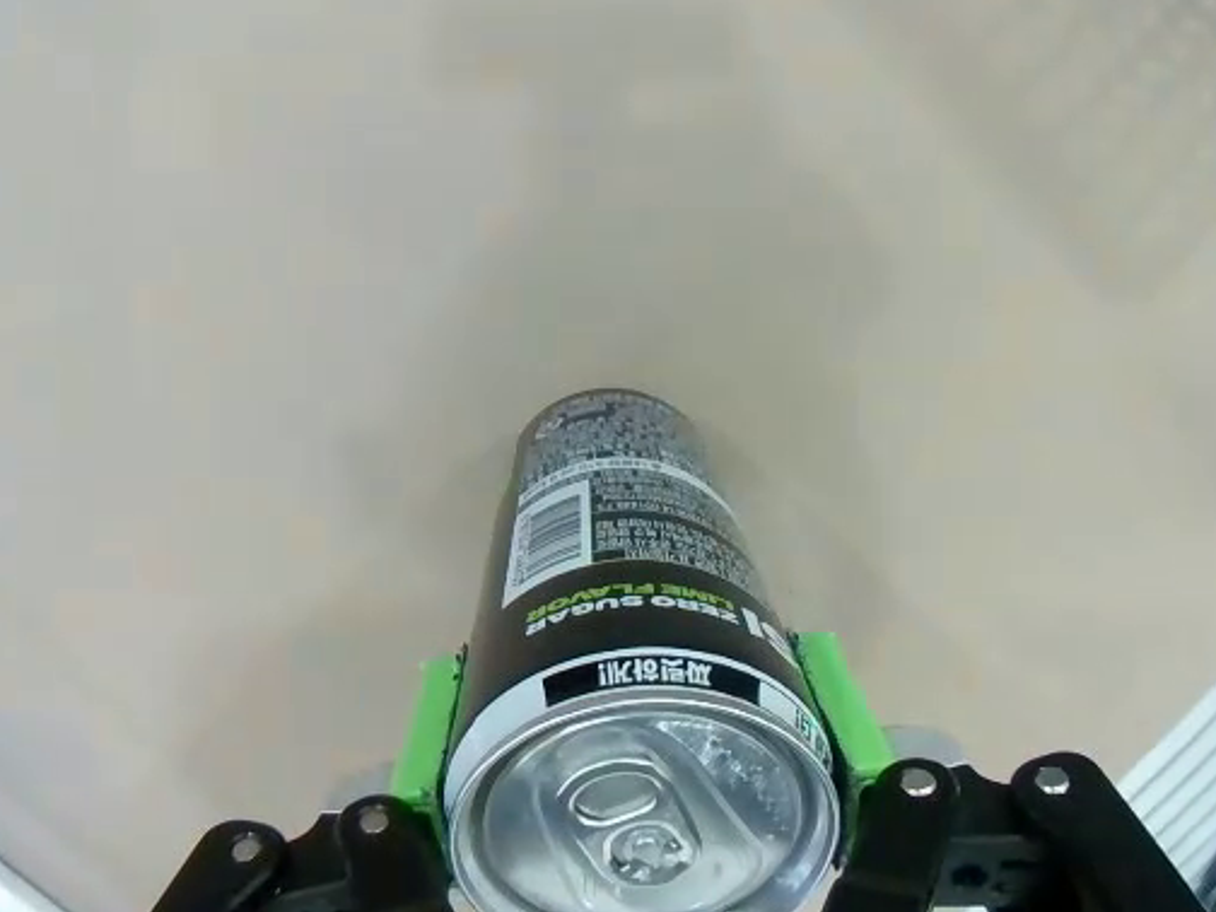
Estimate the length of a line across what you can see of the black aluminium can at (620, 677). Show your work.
Real size: about 4.7 cm
Edge pixels: (460, 701), (792, 653)
Size in pixels = sqrt((792 - 460)^2 + (701 - 653)^2) = 335 px
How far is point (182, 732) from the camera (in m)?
0.267
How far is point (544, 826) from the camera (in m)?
0.108
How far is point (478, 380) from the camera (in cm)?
24.1
